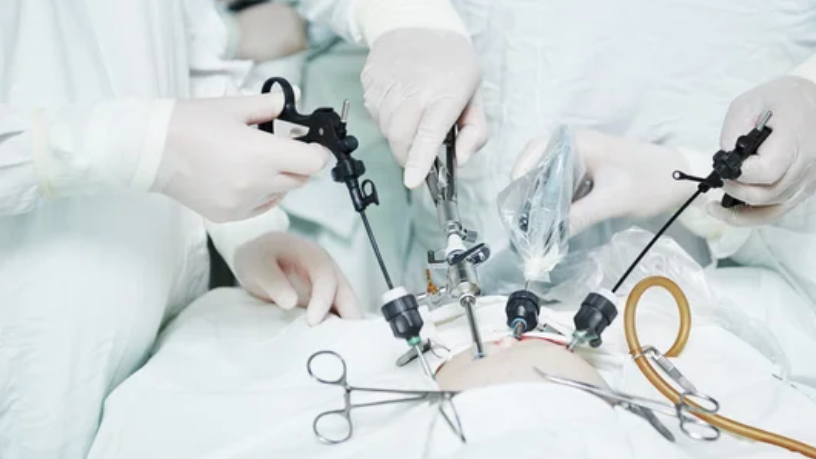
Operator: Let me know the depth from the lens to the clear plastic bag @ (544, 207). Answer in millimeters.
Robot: 1196
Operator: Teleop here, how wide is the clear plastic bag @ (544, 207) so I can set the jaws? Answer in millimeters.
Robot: 67
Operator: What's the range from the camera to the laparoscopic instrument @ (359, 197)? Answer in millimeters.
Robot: 1140
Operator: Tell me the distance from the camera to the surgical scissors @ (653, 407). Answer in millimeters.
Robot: 1050
